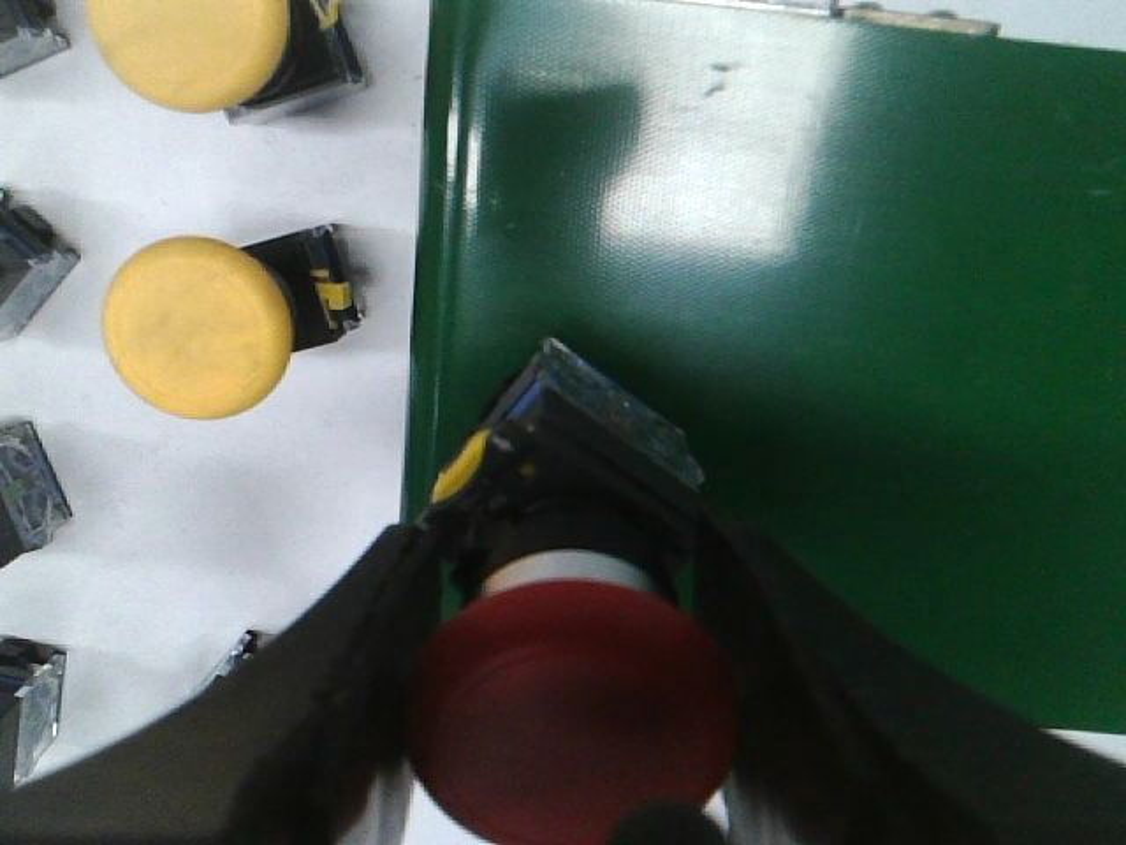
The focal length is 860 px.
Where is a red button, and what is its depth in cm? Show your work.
Location: (572, 703)
Opposite edges: (412, 712), (736, 712)
Span in the image = 736 − 412 = 324 px
Actual span ≈ 3.7 cm
Depth = focal length × actual span / span in the image = 860 × 3.7 / 324 = 9.8 cm
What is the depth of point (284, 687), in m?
0.077
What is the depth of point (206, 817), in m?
0.057
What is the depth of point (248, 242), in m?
0.247
